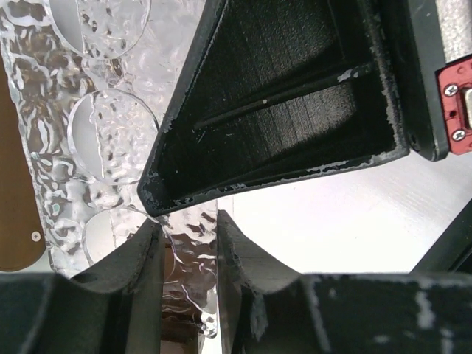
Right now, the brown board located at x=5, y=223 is 0.302 m from the gripper tips.
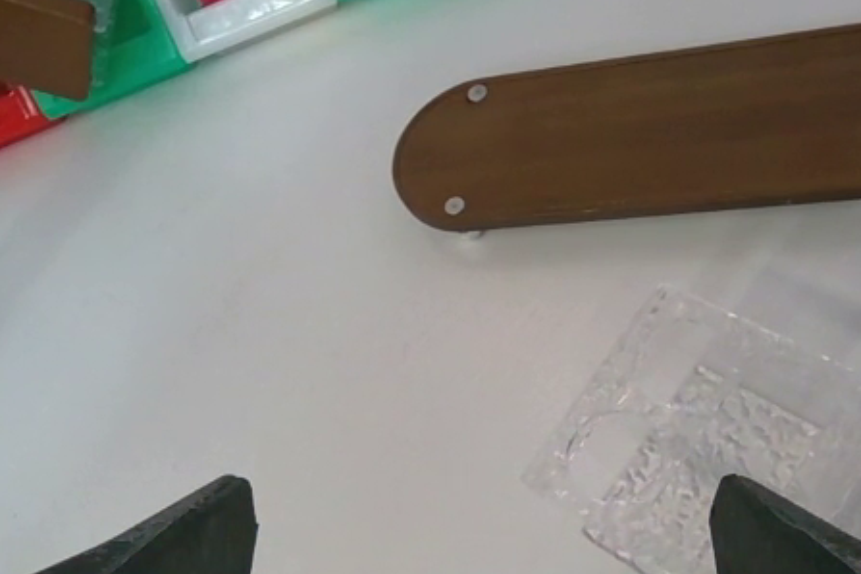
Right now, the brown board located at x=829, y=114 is 0.342 m from the gripper tips.
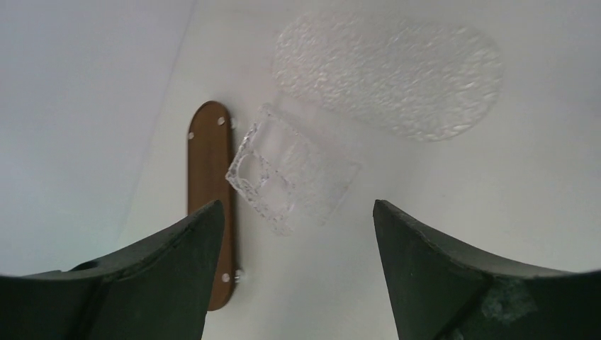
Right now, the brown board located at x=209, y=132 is 0.353 m from the gripper tips.
